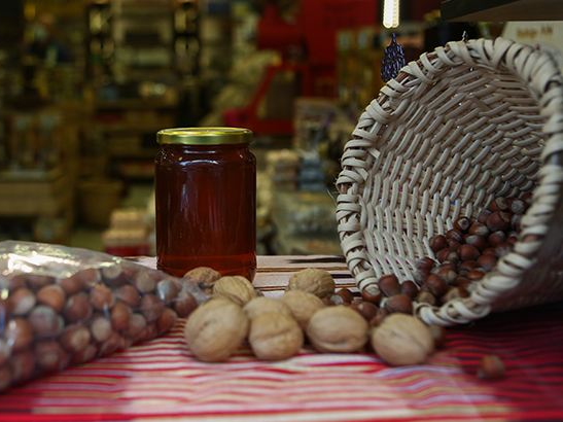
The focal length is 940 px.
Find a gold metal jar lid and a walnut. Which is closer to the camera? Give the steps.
Gold metal jar lid: pixel (204, 136), depth ≈ 68.3 cm
Walnut: pixel (216, 329), depth ≈ 59.2 cm
Depths: 59.2 < 68.3
Answer: walnut
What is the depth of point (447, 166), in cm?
71.5
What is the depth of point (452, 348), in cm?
61.2
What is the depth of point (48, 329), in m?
0.575
